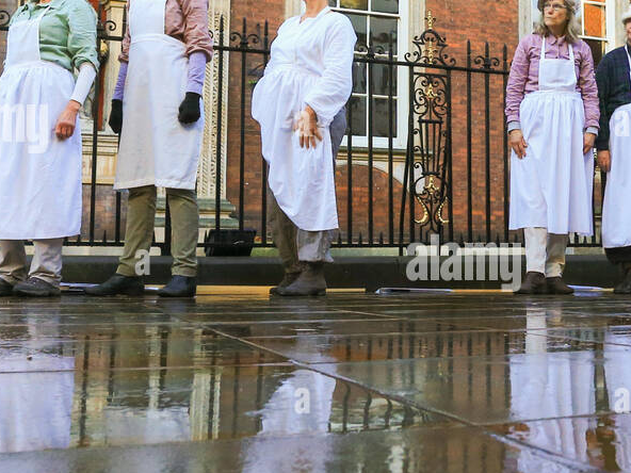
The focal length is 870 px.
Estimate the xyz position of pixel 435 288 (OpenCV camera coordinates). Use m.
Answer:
(0.91, 0.39, 6.57)

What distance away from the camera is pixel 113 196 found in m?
9.77

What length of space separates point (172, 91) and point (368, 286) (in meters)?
2.30

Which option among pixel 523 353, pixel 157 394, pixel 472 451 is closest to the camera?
pixel 472 451

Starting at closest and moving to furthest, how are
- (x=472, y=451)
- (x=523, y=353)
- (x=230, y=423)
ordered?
(x=472, y=451) → (x=230, y=423) → (x=523, y=353)

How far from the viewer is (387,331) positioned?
269 centimetres

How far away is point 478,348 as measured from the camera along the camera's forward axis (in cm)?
215

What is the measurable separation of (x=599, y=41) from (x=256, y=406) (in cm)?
1224

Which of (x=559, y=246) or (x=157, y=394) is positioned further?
(x=559, y=246)

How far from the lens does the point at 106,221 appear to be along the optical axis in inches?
375

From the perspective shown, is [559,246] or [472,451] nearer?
[472,451]

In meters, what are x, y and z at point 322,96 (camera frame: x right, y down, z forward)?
(0.06, -0.85, 5.48)

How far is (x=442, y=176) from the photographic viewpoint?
8246 millimetres

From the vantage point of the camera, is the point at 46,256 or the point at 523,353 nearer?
the point at 523,353

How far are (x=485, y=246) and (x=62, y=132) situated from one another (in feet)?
12.5

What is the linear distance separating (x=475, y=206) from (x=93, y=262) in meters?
5.45

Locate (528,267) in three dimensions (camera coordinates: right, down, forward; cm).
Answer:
(146, 21, 589)

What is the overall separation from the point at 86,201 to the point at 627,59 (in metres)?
5.93

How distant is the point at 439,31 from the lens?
11.7 m

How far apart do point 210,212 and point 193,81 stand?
4.68 m

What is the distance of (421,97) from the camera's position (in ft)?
28.0

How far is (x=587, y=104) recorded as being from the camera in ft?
19.8

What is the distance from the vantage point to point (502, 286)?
7.15m
